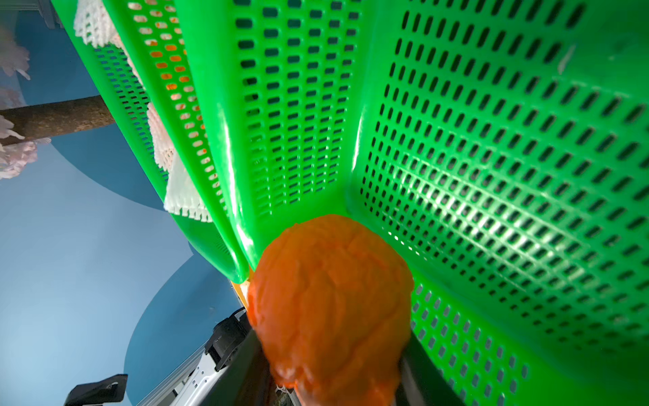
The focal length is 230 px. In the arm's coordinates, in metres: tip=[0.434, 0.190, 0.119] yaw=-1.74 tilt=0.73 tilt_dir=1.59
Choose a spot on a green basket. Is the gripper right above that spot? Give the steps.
Green basket: pixel (454, 121)
Where the gripper would land: (326, 320)
Offset right in the picture ≈ 0.004 m
Offset up in the picture ≈ 0.056 m
Picture right, in the arm's axes = (cos(yaw), sin(yaw)) = (cos(-1.74), sin(-1.74)) = (-0.168, -0.986)
Picture up, in the arm's axes = (-sin(yaw), cos(yaw)) = (0.986, -0.168)
Move = offset right * picture right + offset up * picture up = 0.004 * (-0.168, -0.986) + 0.056 * (0.986, -0.168) = (0.055, -0.013) m
Goal = tip + move = (0.434, 0.190) + (0.055, -0.013) = (0.489, 0.177) m
Distance to move = sqrt(0.055^2 + (-0.013)^2) = 0.057 m
Lined up (within 0.02 m)? 0.057 >= 0.02, so no
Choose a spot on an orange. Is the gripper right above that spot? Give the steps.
Orange: pixel (330, 292)
Where the gripper would land: (326, 320)
Offset right in the picture ≈ 0.005 m
Offset up in the picture ≈ 0.030 m
Picture right, in the arm's axes = (cos(yaw), sin(yaw)) = (cos(-1.74), sin(-1.74)) = (-0.168, -0.986)
Picture up, in the arm's axes = (-sin(yaw), cos(yaw)) = (0.986, -0.168)
Move = offset right * picture right + offset up * picture up = 0.005 * (-0.168, -0.986) + 0.030 * (0.986, -0.168) = (0.029, -0.010) m
Goal = tip + move = (0.434, 0.190) + (0.029, -0.010) = (0.463, 0.180) m
Distance to move = sqrt(0.029^2 + (-0.010)^2) = 0.031 m
Lined up (within 0.02 m)? 0.031 >= 0.02, so no
